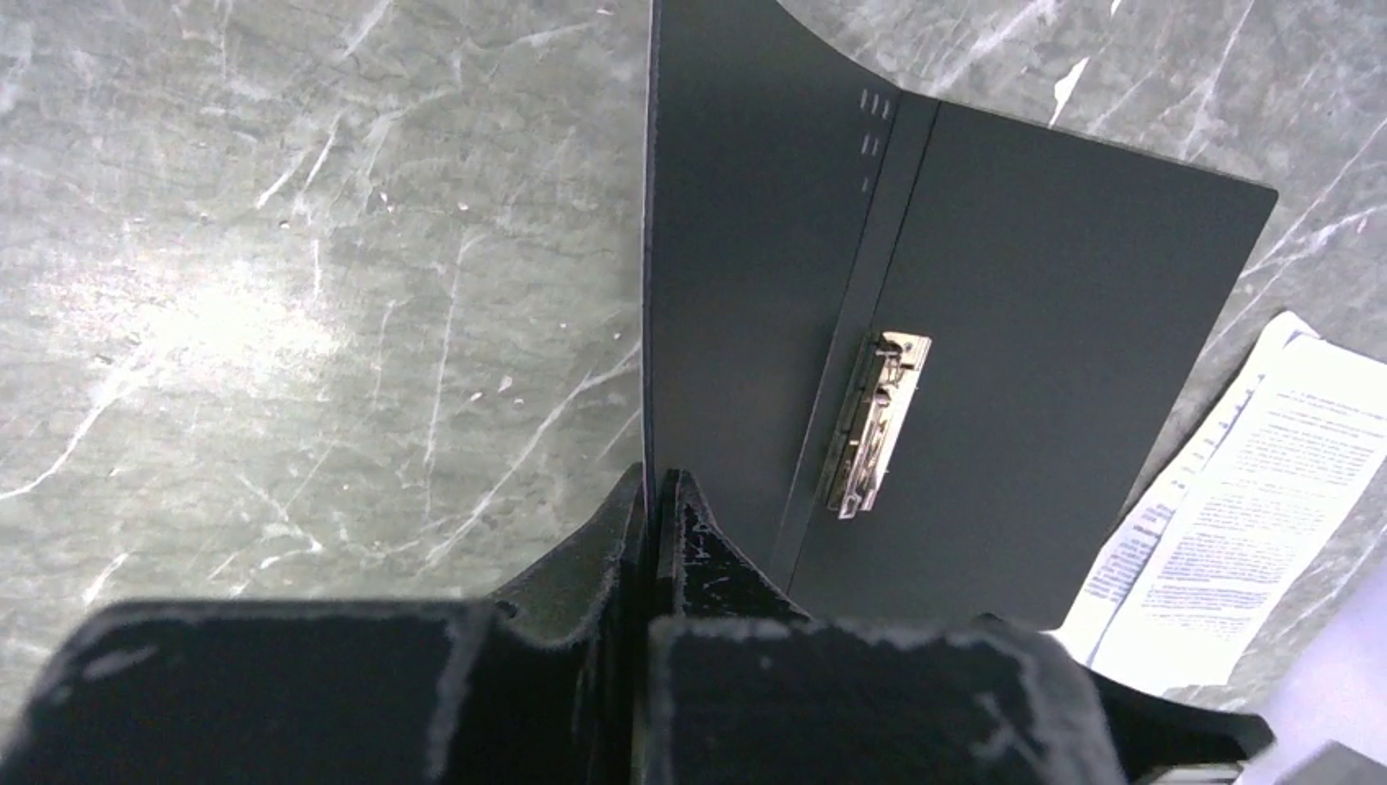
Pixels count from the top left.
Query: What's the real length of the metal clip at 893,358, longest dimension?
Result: 101 millimetres
